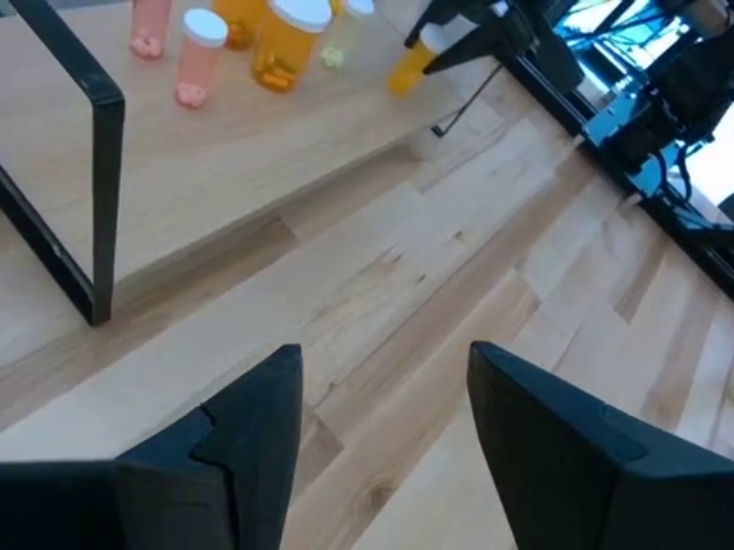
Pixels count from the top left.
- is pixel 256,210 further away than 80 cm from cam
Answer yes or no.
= No
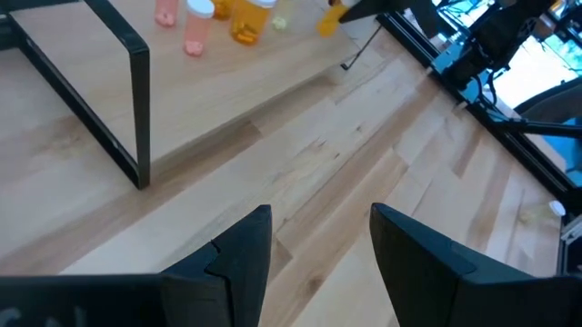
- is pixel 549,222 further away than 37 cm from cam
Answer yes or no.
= Yes
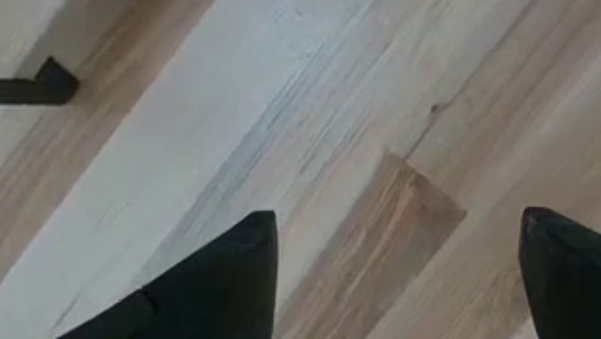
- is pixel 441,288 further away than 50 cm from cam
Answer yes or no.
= No
